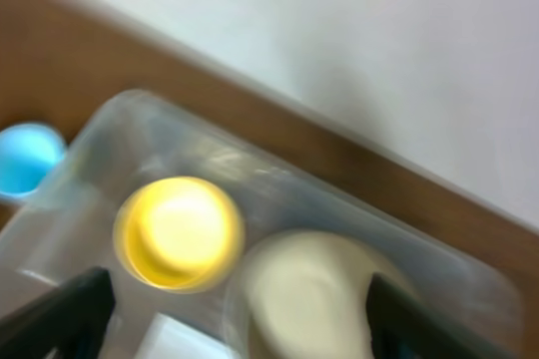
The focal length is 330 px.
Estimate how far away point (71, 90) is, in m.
0.444
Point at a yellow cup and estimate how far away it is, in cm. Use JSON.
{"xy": [179, 232], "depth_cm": 36.0}
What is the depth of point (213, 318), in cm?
36.1
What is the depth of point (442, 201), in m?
0.454
